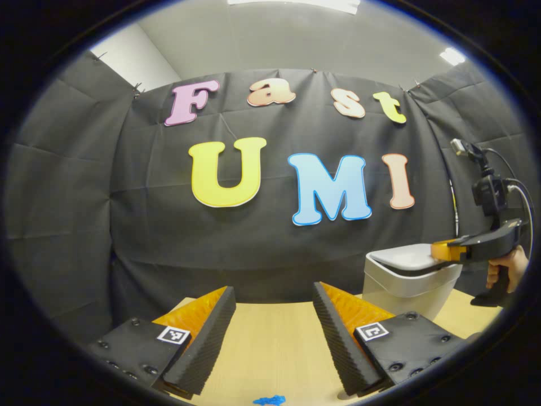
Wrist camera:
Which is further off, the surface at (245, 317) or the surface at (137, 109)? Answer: The surface at (137, 109)
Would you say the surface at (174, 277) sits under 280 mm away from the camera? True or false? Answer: False
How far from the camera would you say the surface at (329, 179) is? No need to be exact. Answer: 733 mm
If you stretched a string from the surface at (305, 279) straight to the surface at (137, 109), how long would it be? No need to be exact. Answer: 1442 mm
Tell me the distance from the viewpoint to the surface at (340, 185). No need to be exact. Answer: 731 mm
